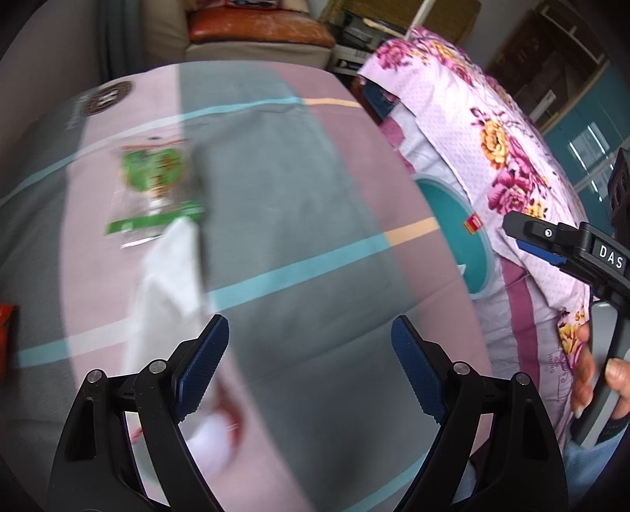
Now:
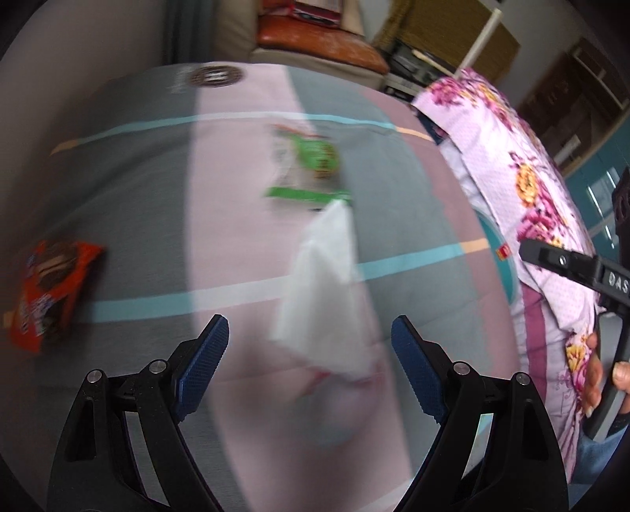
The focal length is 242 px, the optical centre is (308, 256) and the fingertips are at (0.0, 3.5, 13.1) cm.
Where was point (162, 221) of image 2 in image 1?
[46, 274]
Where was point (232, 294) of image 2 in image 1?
[91, 339]
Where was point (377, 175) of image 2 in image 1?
[256, 166]
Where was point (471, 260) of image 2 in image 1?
[404, 252]
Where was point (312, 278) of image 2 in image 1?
[147, 320]
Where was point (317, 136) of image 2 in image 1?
[174, 142]
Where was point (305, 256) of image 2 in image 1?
[143, 293]
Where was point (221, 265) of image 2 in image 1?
[82, 311]
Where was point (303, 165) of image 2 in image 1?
[136, 189]
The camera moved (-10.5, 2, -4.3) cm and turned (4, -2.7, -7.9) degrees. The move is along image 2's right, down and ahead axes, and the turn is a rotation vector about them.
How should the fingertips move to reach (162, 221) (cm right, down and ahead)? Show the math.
In image 1: (46, 274)
Lens distortion: too large to triangulate
Depth by eye: about 16.3 cm
Right of the camera: about -11.4 cm
Down from the camera: about -2.7 cm
From the fingertips = (right, down, depth) - fingertips = (-11.4, -2.7, 16.3) - (0.0, 3.5, 13.1) = (-11.4, -6.2, 3.2) cm
Is that point where the fingertips would close? no
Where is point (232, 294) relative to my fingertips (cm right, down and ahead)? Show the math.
In image 1: (91, 339)
Lens distortion: too large to triangulate
Depth by eye: about 16.0 cm
Right of the camera: about -5.2 cm
Down from the camera: about 2.6 cm
From the fingertips = (right, down, depth) - fingertips = (-5.2, 2.6, 16.0) - (0.0, 3.5, 13.1) = (-5.2, -0.9, 2.9) cm
Is that point where the fingertips would close? no
